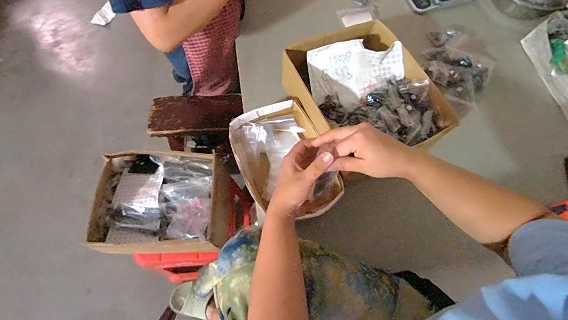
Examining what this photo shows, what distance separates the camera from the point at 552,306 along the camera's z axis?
232 mm

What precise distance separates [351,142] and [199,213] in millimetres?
497

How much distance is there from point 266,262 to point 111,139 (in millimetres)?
2093

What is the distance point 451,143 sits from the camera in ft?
2.239

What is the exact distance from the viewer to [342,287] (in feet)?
1.411

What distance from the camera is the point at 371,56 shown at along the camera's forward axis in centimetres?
61.7

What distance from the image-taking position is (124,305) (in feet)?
4.453

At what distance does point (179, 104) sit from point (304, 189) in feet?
2.794

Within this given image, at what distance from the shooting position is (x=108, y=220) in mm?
713

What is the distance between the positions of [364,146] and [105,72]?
230.2 centimetres

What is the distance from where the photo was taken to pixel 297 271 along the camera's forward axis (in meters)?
0.385

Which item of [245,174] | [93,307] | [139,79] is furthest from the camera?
[139,79]

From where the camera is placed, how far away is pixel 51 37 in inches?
80.50

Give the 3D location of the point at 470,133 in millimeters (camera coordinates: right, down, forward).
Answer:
(455, -64, 674)

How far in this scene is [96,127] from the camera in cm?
200.5

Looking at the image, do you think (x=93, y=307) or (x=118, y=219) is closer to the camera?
(x=118, y=219)

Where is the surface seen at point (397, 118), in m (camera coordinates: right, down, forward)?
(0.238, -0.086, 0.580)

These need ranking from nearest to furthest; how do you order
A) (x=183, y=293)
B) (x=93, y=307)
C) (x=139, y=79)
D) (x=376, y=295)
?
1. (x=376, y=295)
2. (x=183, y=293)
3. (x=93, y=307)
4. (x=139, y=79)

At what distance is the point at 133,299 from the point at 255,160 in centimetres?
125.2

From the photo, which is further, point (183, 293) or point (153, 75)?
point (153, 75)

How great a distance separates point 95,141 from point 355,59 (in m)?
2.038

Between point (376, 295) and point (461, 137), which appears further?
point (461, 137)

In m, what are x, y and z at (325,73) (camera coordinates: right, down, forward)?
(0.095, -0.197, 0.631)
